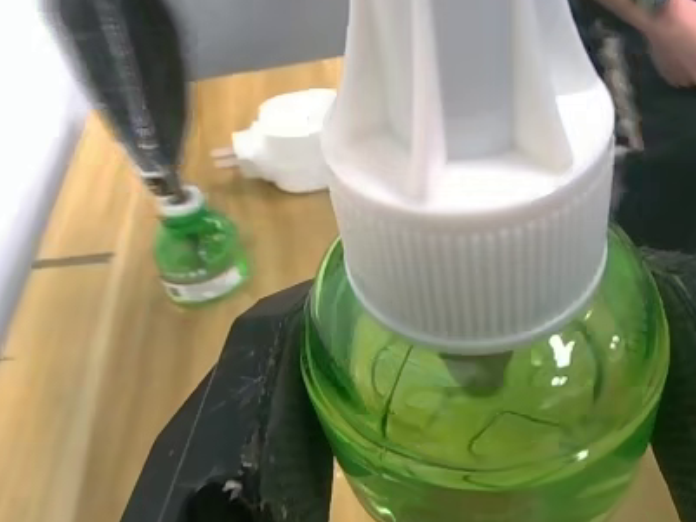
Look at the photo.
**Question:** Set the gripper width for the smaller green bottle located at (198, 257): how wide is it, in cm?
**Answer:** 3.9 cm

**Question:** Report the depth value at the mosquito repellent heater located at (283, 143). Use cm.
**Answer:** It's 37.2 cm away.

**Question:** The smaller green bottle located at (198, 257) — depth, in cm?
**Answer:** It's roughly 31.3 cm from the lens.

